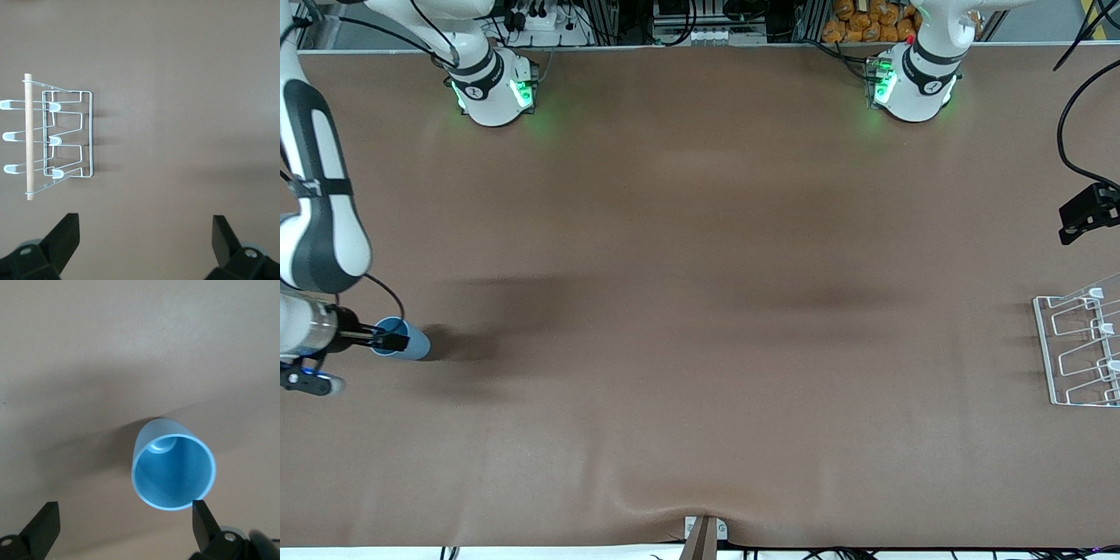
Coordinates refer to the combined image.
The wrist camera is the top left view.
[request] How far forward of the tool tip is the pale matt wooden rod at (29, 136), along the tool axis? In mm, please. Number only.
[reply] 284
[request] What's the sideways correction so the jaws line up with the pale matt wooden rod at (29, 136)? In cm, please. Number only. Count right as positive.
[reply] -25
